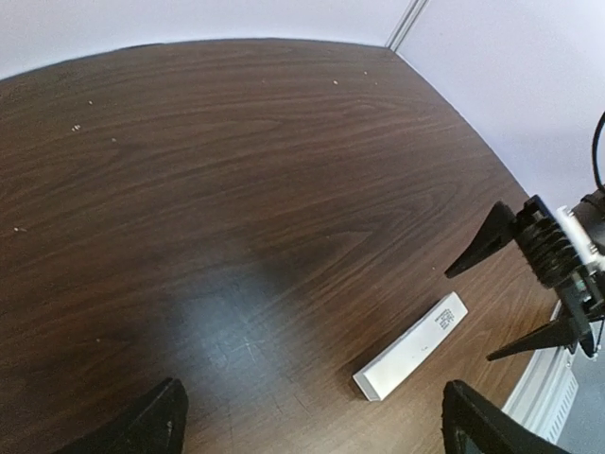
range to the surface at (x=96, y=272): 23 cm
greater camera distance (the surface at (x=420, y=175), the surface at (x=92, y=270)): the surface at (x=420, y=175)
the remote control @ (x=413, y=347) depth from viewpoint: 27 cm
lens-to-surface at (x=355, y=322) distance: 29 cm
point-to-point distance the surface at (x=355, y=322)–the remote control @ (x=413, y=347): 6 cm
